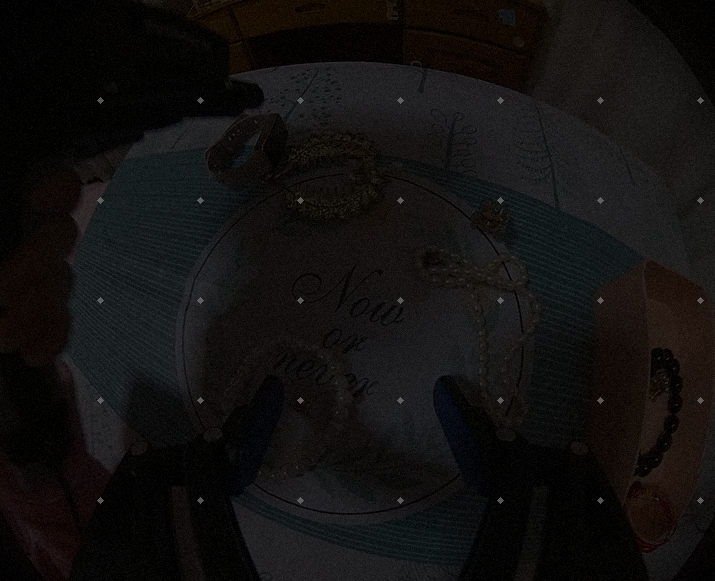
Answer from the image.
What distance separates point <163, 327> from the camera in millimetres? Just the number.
147

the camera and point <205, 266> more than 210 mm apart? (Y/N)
N.

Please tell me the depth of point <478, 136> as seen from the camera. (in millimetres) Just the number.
159

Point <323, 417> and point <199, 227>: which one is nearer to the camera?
point <323, 417>

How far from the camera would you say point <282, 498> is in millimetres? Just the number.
117

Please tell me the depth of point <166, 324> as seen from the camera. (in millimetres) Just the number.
148

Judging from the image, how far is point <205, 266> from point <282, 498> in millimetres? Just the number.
145

